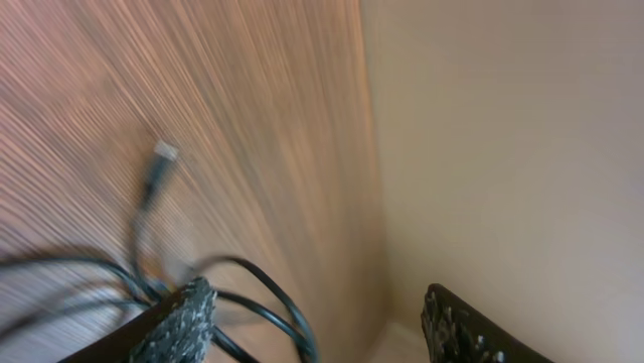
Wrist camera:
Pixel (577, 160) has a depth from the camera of 358 mm.
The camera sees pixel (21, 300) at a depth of 194 mm.
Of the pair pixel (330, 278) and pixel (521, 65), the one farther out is pixel (330, 278).
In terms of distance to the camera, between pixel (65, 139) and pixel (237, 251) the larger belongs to pixel (237, 251).
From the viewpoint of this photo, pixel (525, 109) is 353 mm away.
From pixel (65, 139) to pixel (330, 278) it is 429 mm.
